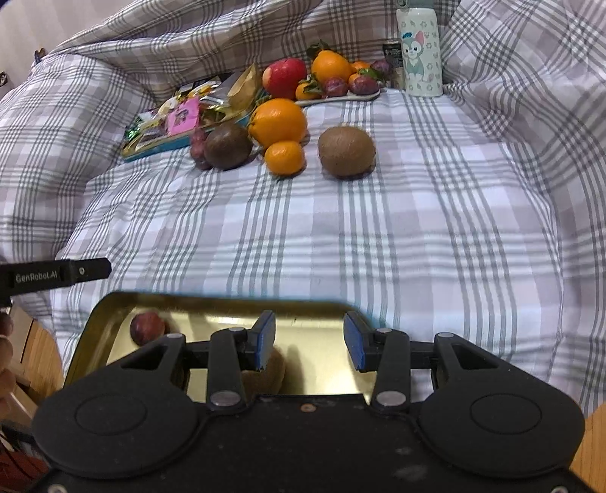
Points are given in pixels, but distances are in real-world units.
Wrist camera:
Prompt: what is distance between the point at [285, 326] and the point at [93, 196]
Answer in a sentence.
Response: The point at [285, 326] and the point at [93, 196] are 49.6 centimetres apart.

Prompt: Can you estimate how far the point at [244, 123] is from the point at [202, 150]? Answer in a sentence.
Response: The point at [202, 150] and the point at [244, 123] are 9.1 centimetres apart.

Prompt: How far away from the viewer does the point at [202, 150] sit? Answer in a sentence.
Response: The distance from the camera to the point at [202, 150] is 35.6 centimetres.

Prompt: camera to the point at [514, 232] distance pls
Answer in a sentence.
Response: The estimated depth of the point at [514, 232] from the camera is 20.8 centimetres.

Prompt: Could you check which is nearer to the camera, the point at [285, 326] or the point at [93, 196]? Answer in a sentence.
Response: For the point at [285, 326] versus the point at [93, 196], closer to the camera is the point at [285, 326].

Prompt: More than 60 centimetres between the camera and the point at [411, 193]? (yes/no)
Response: No.

Prompt: Now find how far the point at [411, 193] is from the point at [378, 186]. Answer in a sentence.
Response: The 3D distance between the point at [378, 186] and the point at [411, 193] comes to 3.7 centimetres.

Prompt: Hey, which is nearer the camera, the point at [244, 123] or the point at [378, 186]? Answer in a sentence.
Response: Checking the point at [244, 123] against the point at [378, 186], the one with less depth is the point at [378, 186].

